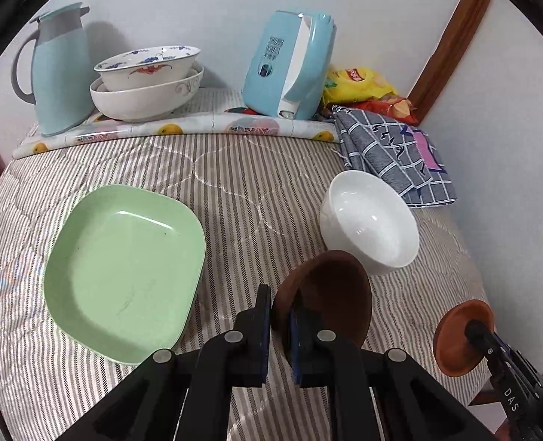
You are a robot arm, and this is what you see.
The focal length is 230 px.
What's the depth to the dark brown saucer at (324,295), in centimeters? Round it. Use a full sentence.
The dark brown saucer at (324,295) is at a depth of 13 centimeters.

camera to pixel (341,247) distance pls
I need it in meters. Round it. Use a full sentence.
Along the camera's viewing axis, pixel (341,247) is 0.21 meters out.

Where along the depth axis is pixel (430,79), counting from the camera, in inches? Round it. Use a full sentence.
The estimated depth of pixel (430,79) from the camera is 17 inches.

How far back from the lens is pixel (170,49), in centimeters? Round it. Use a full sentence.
The estimated depth of pixel (170,49) from the camera is 32 centimeters.

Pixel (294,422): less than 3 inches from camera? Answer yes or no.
No

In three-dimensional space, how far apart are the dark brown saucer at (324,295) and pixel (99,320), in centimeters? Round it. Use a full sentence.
Between the dark brown saucer at (324,295) and pixel (99,320), the distance is 18 centimeters.

